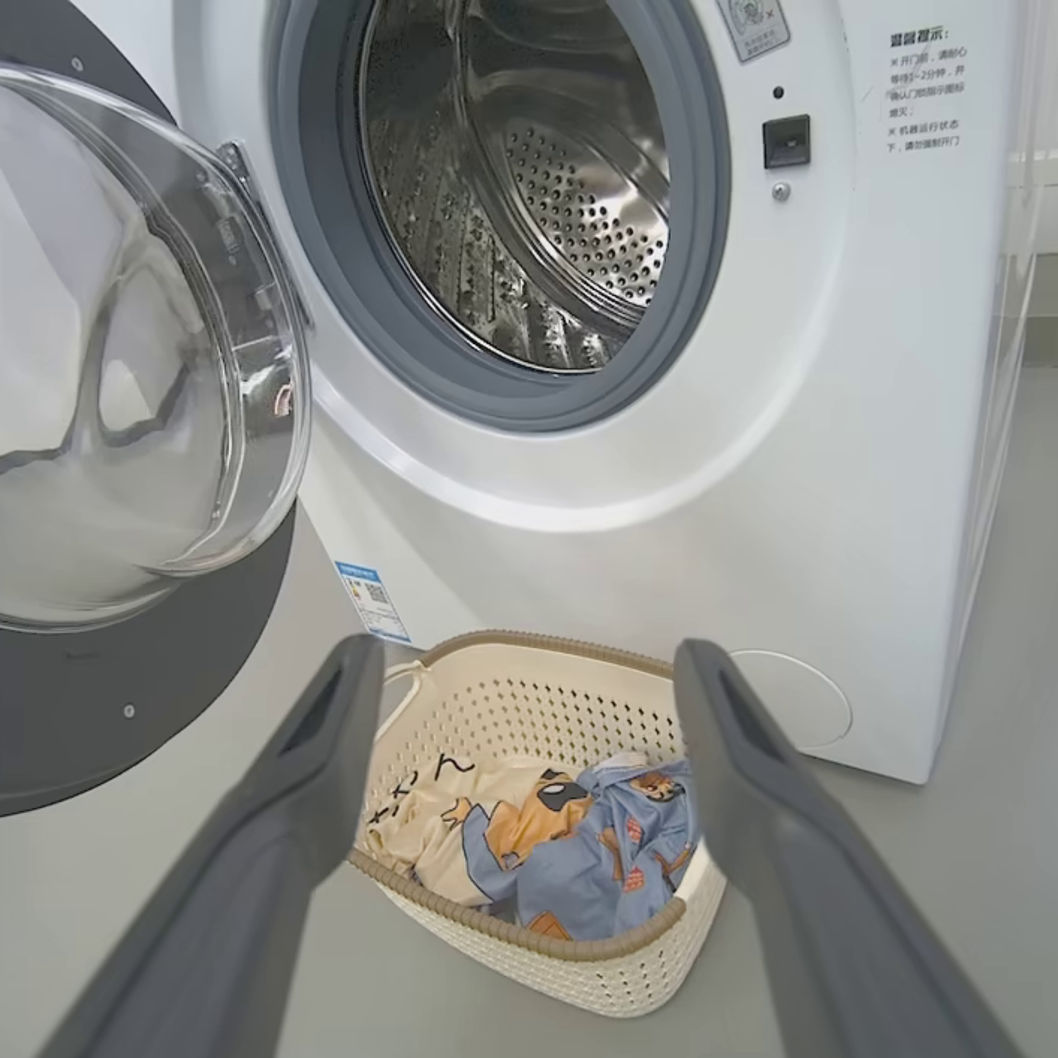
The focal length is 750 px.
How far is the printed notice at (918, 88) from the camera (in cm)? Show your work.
True size ≈ 2.8 cm
Edges: (888, 87), (964, 91)
Apparent size = √((964 - 888)² + (91 - 87)²) = 76 px
Depth = focal length · true size / apparent size = 750 · 2.8 / 76 = 27.6 cm
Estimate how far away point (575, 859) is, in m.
0.494
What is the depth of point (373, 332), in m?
0.563
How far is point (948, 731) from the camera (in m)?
0.565
